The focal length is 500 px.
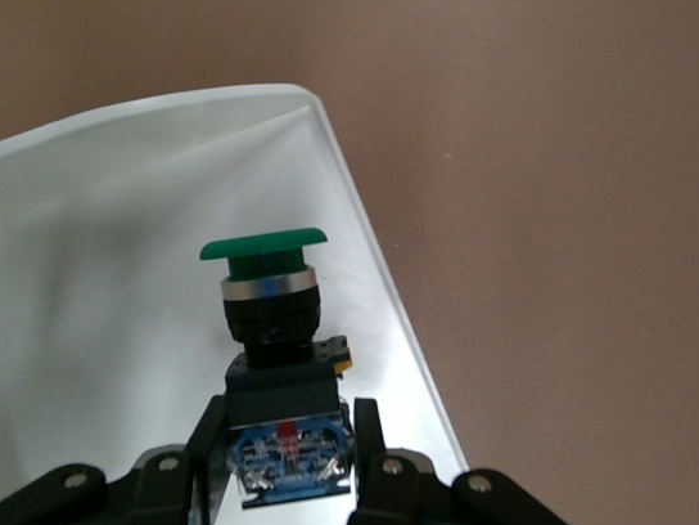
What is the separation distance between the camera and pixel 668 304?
306mm

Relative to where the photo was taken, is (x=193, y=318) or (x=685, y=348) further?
(x=685, y=348)

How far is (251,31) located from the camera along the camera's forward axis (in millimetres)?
293

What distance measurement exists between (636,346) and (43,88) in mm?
384

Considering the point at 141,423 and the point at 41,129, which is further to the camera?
the point at 141,423

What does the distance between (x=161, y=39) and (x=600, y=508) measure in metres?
0.378

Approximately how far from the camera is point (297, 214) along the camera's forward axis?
21.4 centimetres

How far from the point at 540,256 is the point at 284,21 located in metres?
0.210

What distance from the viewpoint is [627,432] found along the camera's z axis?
0.300 metres

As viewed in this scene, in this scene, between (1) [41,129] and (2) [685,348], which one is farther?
(2) [685,348]

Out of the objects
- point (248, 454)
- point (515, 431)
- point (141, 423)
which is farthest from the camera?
point (515, 431)

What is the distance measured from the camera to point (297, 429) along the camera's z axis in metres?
0.139

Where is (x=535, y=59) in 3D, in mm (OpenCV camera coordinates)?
(115, -126, 308)

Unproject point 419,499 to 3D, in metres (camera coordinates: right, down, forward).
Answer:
(0.015, 0.052, 0.111)

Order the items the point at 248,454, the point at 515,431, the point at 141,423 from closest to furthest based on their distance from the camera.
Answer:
the point at 248,454 < the point at 141,423 < the point at 515,431

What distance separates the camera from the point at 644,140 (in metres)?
0.311

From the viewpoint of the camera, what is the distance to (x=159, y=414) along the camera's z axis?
0.203 m

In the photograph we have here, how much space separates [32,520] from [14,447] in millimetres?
124

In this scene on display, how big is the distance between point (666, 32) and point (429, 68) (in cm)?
15.5

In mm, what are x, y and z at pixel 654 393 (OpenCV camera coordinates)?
(181, 77, 302)

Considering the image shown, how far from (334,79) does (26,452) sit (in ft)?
0.801

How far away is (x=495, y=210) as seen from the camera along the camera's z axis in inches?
11.82

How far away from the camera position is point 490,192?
30.1 centimetres
